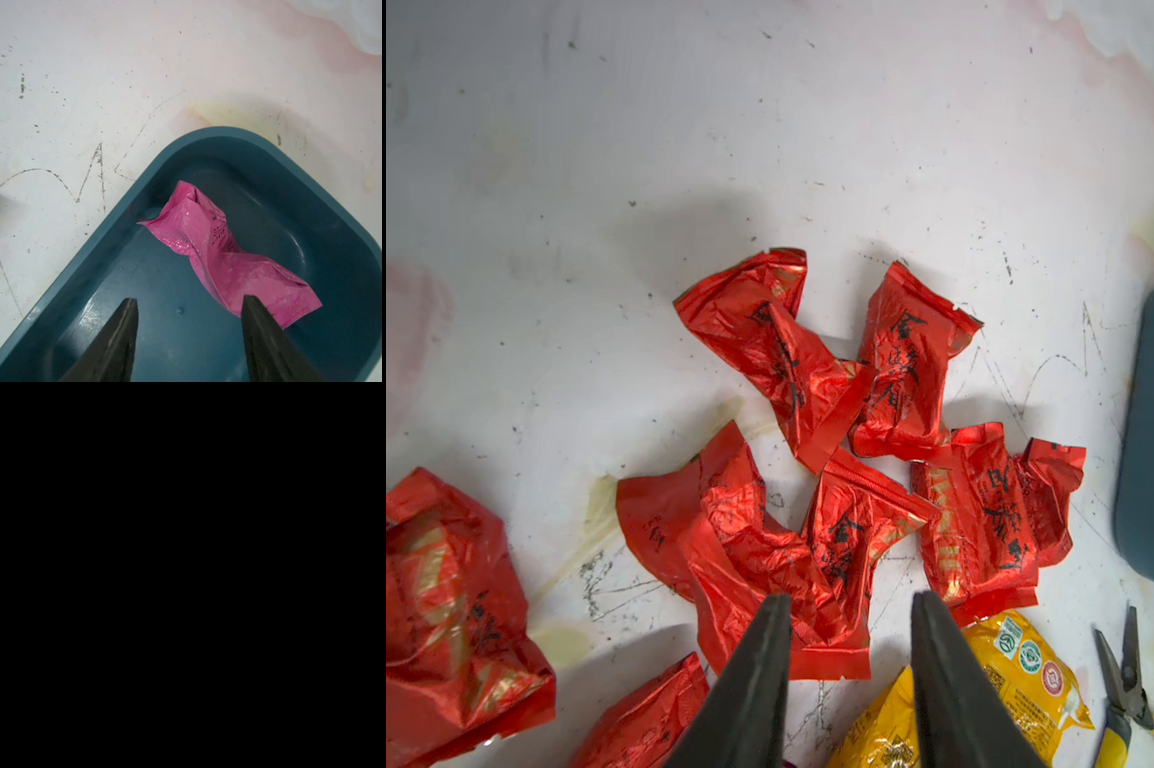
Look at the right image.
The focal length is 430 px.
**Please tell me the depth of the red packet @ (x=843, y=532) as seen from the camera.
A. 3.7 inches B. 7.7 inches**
B. 7.7 inches

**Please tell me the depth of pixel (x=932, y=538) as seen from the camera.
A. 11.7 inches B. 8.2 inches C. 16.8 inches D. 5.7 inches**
B. 8.2 inches

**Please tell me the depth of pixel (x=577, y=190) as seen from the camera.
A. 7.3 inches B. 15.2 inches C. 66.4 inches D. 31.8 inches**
A. 7.3 inches

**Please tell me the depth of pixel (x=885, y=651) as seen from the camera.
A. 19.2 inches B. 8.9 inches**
B. 8.9 inches

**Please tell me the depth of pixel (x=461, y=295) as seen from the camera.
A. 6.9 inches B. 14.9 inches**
A. 6.9 inches

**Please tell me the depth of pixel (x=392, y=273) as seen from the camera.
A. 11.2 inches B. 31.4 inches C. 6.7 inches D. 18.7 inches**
C. 6.7 inches

